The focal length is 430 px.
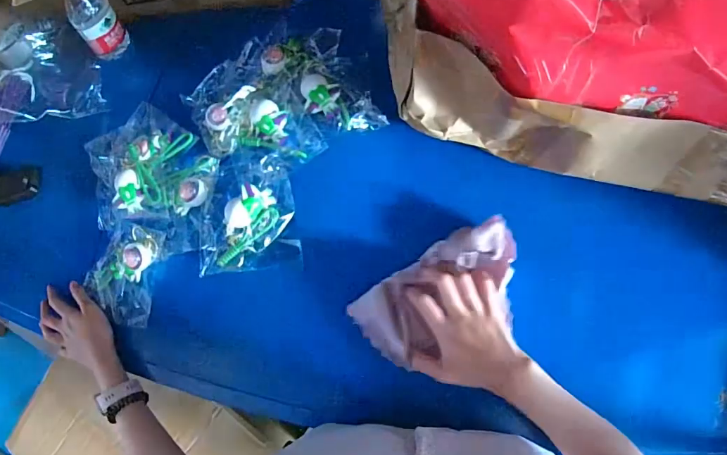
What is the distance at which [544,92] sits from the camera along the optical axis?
1.080 feet

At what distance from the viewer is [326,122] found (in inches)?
19.79

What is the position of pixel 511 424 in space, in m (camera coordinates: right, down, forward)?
(0.149, 0.194, 0.381)

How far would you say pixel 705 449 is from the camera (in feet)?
1.253

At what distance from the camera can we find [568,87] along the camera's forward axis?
12.69 inches

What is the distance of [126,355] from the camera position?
437 mm

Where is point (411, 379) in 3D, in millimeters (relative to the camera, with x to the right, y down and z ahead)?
(49, 152, 415)

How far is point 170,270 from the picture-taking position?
45.6cm

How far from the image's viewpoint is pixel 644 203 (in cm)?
47.0

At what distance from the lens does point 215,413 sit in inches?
27.61

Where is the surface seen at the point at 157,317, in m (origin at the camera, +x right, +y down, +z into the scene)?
(-0.236, 0.099, 0.448)

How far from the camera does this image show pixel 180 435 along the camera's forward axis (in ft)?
2.022
